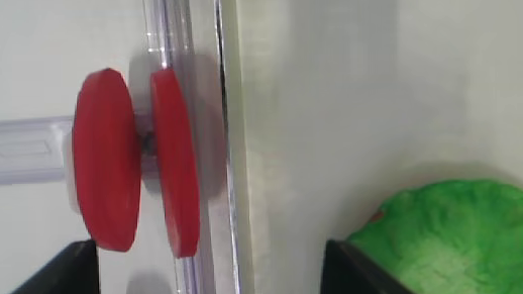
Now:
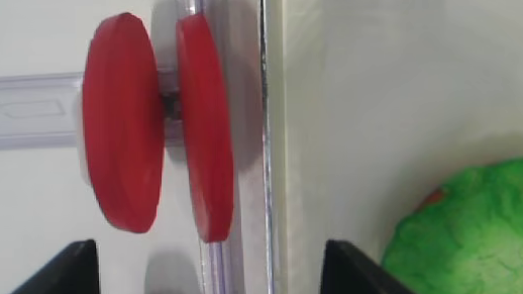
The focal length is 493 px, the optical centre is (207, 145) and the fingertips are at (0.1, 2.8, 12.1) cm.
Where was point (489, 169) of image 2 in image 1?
[418, 190]
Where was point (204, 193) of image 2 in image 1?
[175, 215]
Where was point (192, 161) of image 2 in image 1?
[165, 189]
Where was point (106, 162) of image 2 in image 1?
[94, 189]
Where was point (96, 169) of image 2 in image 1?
[84, 196]
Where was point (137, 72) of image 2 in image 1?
[117, 116]
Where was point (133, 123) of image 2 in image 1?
[115, 158]
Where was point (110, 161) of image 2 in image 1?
[97, 188]
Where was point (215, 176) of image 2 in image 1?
[184, 199]
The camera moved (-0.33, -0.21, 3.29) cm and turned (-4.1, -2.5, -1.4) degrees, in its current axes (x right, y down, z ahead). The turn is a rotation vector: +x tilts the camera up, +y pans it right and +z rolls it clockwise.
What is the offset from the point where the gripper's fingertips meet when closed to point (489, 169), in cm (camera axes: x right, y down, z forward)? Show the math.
Same point in image 1: (418, 190)
Lens distortion: small
Without the rotation = (418, 190) rotated by (4.1, 2.5, 1.4) degrees = (442, 161)
Parallax in x = 442 − 489 = -47 px
Pixels from centre = 442 − 207 = 235 px
Depth = (focal length × move right − pixels from centre × move ahead) / parallax = (493 × (-0.33) − 235 × 3.29) / (-47) = (-162.69 − 773.15) / (-47) = -935.84 / (-47) = 19.9 cm
Right of the camera ≈ 11.2 cm
Down from the camera ≈ 1.0 cm
Offset = (right, down, depth) − fingertips = (11.2, 1.0, 19.9) − (0.1, 2.8, 12.1) = (11.1, -1.8, 7.8) cm
Between the fingers? no
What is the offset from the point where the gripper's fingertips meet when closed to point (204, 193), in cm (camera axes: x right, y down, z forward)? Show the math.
Same point in image 1: (175, 215)
Lens distortion: small
Without the rotation = (175, 215) rotated by (4.1, 2.5, 1.4) degrees = (195, 179)
Parallax in y = 179 − 193 = -14 px
Pixels from centre = 179 − 145 = 34 px
Depth = (focal length × move down − pixels from centre × move ahead) / parallax = (493 × (-0.21) − 34 × 3.29) / (-14) = (-103.53 − 111.86) / (-14) = -215.39 / (-14) = 15.4 cm
Right of the camera = (x − centre x) × depth / focal length = (204 − 207) × 15.4 / 493 = -0.1 cm
Down from the camera = (y − centre y) × depth / focal length = (193 − 145) × 15.4 / 493 = 1.5 cm
Offset = (right, down, depth) − fingertips = (-0.1, 1.5, 15.4) − (0.1, 2.8, 12.1) = (-0.2, -1.3, 3.3) cm
Between the fingers? no
